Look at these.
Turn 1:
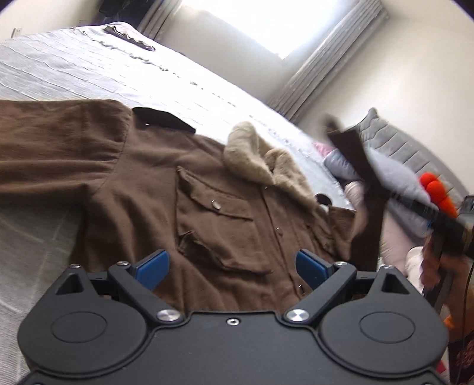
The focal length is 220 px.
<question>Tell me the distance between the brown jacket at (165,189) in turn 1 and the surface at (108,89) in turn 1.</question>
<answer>0.302 m</answer>
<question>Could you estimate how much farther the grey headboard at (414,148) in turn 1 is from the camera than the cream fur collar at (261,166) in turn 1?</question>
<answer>0.765 m</answer>
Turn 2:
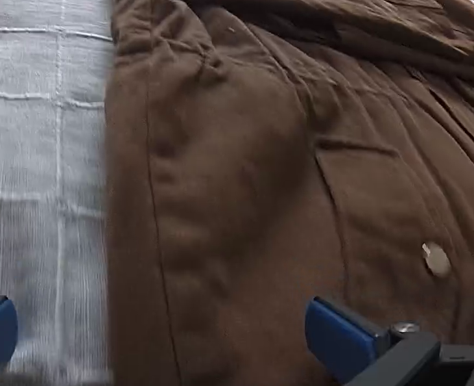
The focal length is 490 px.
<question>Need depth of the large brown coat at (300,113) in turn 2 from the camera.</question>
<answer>0.252 m</answer>
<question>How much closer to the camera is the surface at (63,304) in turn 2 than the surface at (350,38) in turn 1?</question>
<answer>1.659 m</answer>
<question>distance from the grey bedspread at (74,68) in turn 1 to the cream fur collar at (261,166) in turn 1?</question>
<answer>0.489 m</answer>
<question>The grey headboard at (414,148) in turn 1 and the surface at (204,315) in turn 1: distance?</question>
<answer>1.830 m</answer>
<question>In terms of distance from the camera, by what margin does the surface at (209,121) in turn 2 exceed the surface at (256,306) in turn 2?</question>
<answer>0.044 m</answer>
